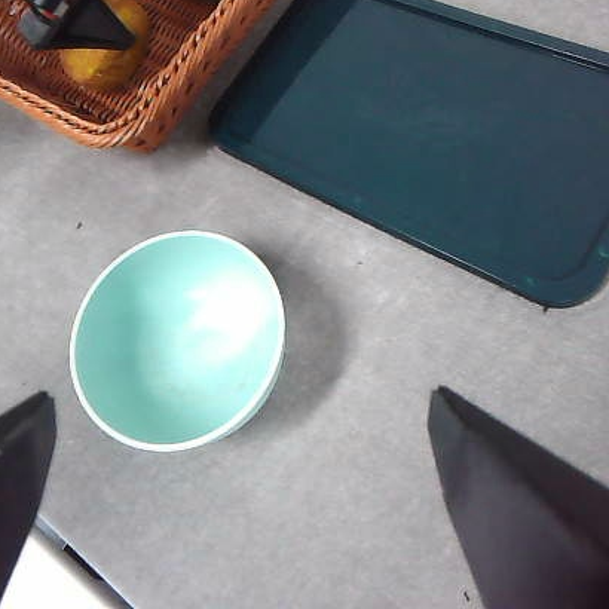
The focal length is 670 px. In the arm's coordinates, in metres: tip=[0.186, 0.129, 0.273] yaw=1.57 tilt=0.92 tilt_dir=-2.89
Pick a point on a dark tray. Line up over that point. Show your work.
Dark tray: pixel (453, 119)
Going straight down, the gripper lands at: (391, 550)
Gap right in the picture ≈ 0.064 m
Gap up in the picture ≈ 0.244 m
Picture right, in the arm's axes = (cos(yaw), sin(yaw)) = (cos(1.57), sin(1.57)) = (0.001, 1.000)
Picture up, in the arm's axes = (-sin(yaw), cos(yaw)) = (-1.000, 0.001)
Move = gap right × picture right + gap up × picture up = 0.064 × (0.001, 1.000) + 0.244 × (-1.000, 0.001) = (-0.244, 0.064) m
Target = tip + move = (0.186, 0.129) + (-0.244, 0.064) = (-0.058, 0.193) m
Length of the move = √((-0.244)² + 0.064²) = 0.252 m
Lined up before moving (within 0.02 m)? 0.252 ≥ 0.02, so no
